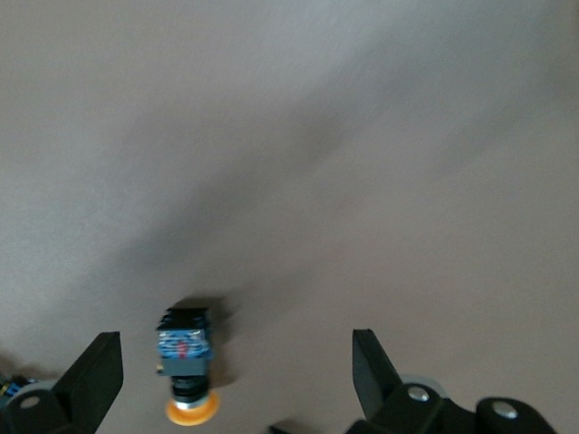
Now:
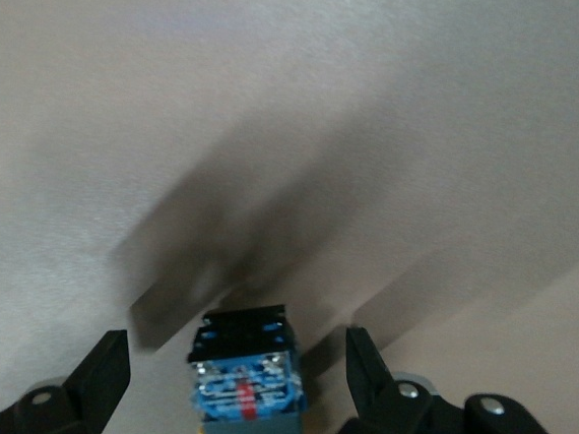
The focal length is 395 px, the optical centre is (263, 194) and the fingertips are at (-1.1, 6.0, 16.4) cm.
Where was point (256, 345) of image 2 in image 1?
[189, 326]
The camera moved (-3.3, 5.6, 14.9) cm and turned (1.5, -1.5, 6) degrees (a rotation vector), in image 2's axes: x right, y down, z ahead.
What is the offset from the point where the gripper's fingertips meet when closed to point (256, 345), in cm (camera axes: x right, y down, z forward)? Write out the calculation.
In image 1: (189, 326)
Lens distortion: small
Without the rotation = (189, 326) rotated by (-1.5, 1.5, -6) degrees = (214, 344)
Shift in x = 214 - 256 = -42 px
Pixels from centre = 214 - 263 = -49 px
Depth = (focal length * move right - pixels from centre * move ahead) / shift = (395 * (-3.3) - (-49) * 14.9) / (-42) = (-1303.5 - (-730.1)) / (-42) = -573.4 / (-42) = 13.7 cm
Right of the camera = (x - centre x) * depth / focal length = (256 - 263) * 13.7 / 395 = -0.2 cm
Down from the camera = (y - centre y) * depth / focal length = (345 - 194) * 13.7 / 395 = 5.2 cm
From the fingertips = (right, down, depth) - fingertips = (-0.2, 5.2, 13.7) - (-1.1, 6.0, 16.4) = (0.9, -0.8, -2.7) cm
Between the fingers? maybe
